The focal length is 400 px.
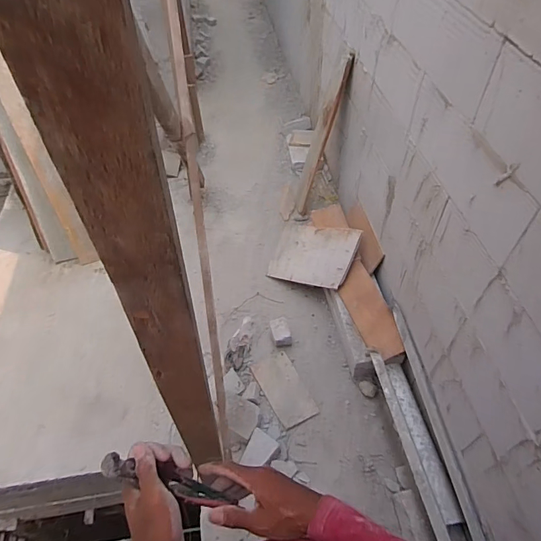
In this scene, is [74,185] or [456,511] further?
[456,511]

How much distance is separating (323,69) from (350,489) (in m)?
2.124

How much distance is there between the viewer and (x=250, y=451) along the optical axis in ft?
4.714

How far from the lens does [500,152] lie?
91.3cm

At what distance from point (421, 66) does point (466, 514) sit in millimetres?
1371

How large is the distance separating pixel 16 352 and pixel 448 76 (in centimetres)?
203.4

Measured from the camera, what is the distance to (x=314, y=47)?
8.062 ft

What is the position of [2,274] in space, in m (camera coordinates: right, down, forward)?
(-1.435, 0.023, 2.164)

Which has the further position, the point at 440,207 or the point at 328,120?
the point at 328,120

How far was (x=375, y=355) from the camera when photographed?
153.9 cm

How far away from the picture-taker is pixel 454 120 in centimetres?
106.7

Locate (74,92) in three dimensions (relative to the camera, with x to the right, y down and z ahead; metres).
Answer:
(-0.117, -0.107, 0.241)

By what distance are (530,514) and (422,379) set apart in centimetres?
53.1

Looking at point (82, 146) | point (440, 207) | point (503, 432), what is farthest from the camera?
point (440, 207)

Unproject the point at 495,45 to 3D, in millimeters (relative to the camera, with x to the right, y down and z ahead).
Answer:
(485, -485, 871)

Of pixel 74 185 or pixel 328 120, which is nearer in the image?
pixel 74 185

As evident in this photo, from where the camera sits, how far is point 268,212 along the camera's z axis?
230.9cm

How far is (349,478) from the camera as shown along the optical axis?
146.4 cm

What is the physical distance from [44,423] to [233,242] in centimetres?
120.1

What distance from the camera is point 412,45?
4.054 ft

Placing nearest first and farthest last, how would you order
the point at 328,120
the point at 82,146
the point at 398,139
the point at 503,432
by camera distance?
the point at 82,146
the point at 503,432
the point at 398,139
the point at 328,120

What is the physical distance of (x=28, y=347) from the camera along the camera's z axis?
73.90 inches

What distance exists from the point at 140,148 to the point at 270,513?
1.471 ft
